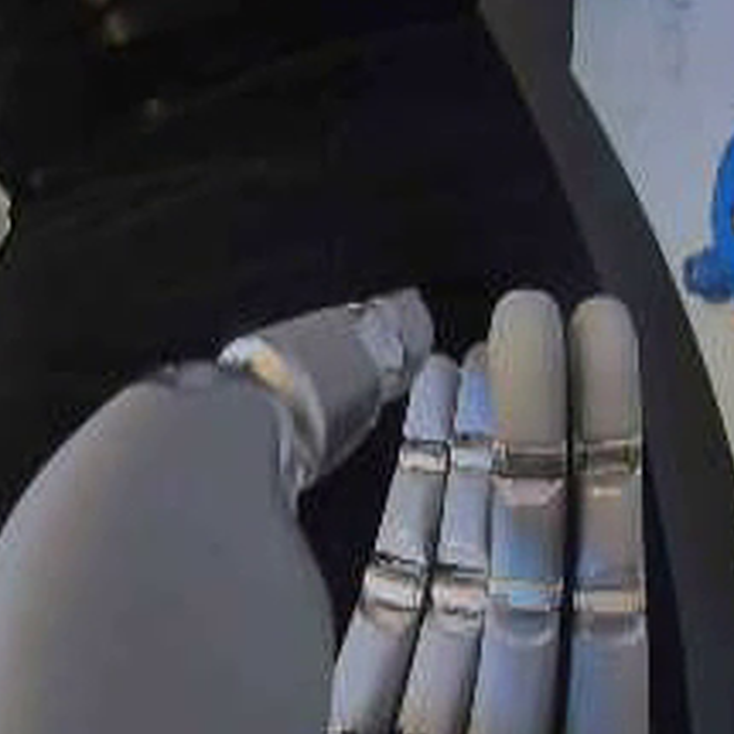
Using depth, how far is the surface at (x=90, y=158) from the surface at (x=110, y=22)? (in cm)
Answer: Best guess: 36.7 cm.
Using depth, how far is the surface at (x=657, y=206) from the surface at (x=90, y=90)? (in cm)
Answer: Best guess: 139.2 cm.
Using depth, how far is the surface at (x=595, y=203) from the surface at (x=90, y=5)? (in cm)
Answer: Best guess: 121.9 cm.
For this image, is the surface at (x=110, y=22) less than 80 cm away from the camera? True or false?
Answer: false
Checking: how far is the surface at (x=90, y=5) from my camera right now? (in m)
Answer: The depth is 0.942 m.
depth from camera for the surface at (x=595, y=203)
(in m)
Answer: About 0.400 m.
